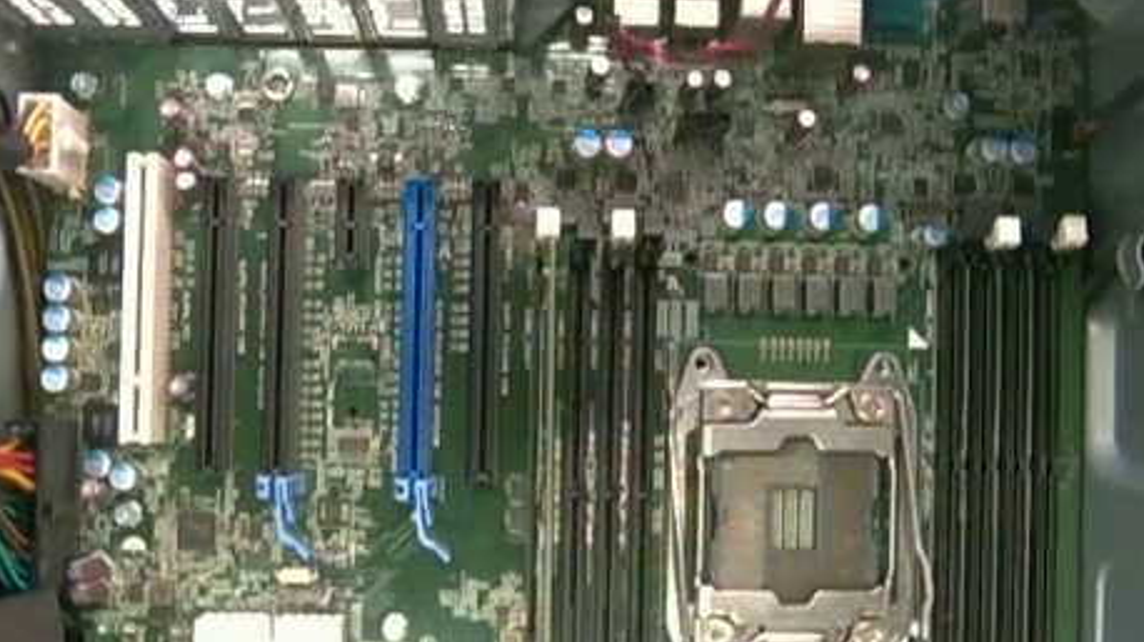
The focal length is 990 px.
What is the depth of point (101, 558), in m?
0.301
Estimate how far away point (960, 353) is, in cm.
30.4
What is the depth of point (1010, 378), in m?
0.303
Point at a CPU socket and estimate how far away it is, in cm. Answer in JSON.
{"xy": [800, 563], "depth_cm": 30.1}
